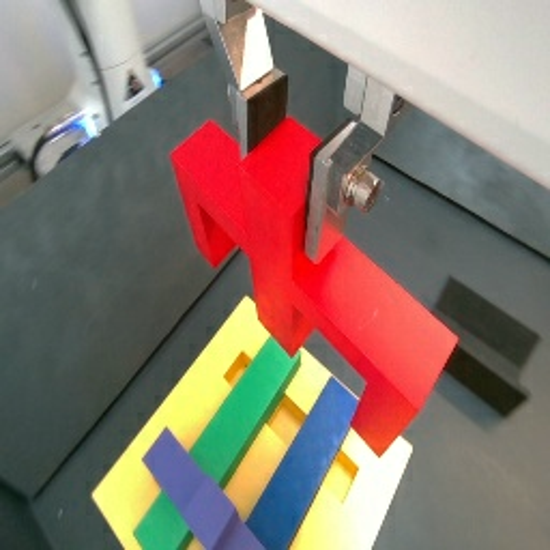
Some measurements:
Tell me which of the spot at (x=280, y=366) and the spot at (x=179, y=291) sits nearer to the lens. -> spot at (x=280, y=366)
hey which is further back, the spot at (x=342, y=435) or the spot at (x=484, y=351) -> spot at (x=484, y=351)
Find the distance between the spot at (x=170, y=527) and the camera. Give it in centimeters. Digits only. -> 29.0
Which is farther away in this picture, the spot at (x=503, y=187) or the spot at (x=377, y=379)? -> spot at (x=503, y=187)
